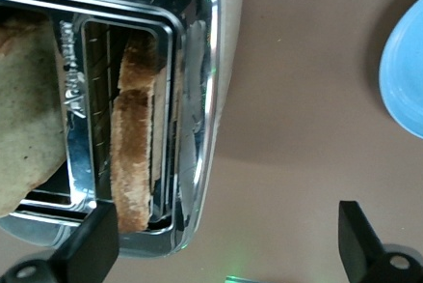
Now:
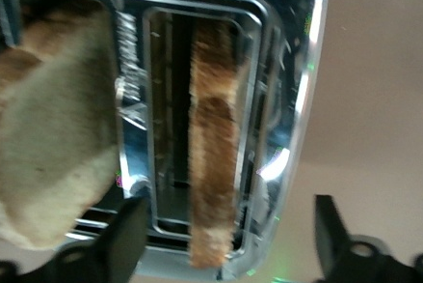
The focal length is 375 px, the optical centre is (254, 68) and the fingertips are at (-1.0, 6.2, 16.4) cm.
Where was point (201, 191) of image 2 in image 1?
[119, 160]
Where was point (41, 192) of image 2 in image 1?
out of view
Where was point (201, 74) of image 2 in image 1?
[127, 72]
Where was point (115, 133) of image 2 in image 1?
[61, 124]
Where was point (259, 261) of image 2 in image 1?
[189, 237]
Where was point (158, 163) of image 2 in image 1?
[99, 148]
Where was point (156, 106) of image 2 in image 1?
[94, 99]
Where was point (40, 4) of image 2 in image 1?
out of view
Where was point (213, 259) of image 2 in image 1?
[133, 220]
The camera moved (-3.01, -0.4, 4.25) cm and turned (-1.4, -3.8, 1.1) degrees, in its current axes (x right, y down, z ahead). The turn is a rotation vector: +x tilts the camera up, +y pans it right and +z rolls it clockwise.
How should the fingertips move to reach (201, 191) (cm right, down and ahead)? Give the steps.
In image 1: (119, 160)
Lens distortion: small
With the camera's turn undone = (119, 160) rotated by (1.4, 3.8, -1.1) degrees = (149, 151)
Parallax in x = 149 − 201 = -52 px
Pixels from centre = 149 − 254 = -105 px
Depth = (focal length × move right − pixels from centre × move ahead) / parallax = (375 × (-3.01) − (-105) × 4.25) / (-52) = (-1128.75 − (-446.25)) / (-52) = -682.5 / (-52) = 13.1 cm
Right of the camera = (x − centre x) × depth / focal length = (201 − 254) × 13.1 / 375 = -1.9 cm
Down from the camera = (y − centre y) × depth / focal length = (191 − 68) × 13.1 / 375 = 4.3 cm
Offset = (right, down, depth) − fingertips = (-1.9, 4.3, 13.1) − (-1.0, 6.2, 16.4) = (-0.9, -1.9, -3.3) cm
Is that point where the fingertips would close? no
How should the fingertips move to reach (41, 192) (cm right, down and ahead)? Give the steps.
In image 1: out of view, so can't triangulate
Depth by eye ≈ 15.7 cm
Right of the camera = (x − centre x) × depth / focal length = (41 − 254) × 15.7 / 375 = -8.9 cm
Down from the camera = (y − centre y) × depth / focal length = (192 − 68) × 15.7 / 375 = 5.2 cm
Offset = (right, down, depth) − fingertips = (-8.9, 5.2, 15.7) − (-1.0, 6.2, 16.4) = (-7.9, -1.0, -0.7) cm
Is that point where the fingertips would close? no
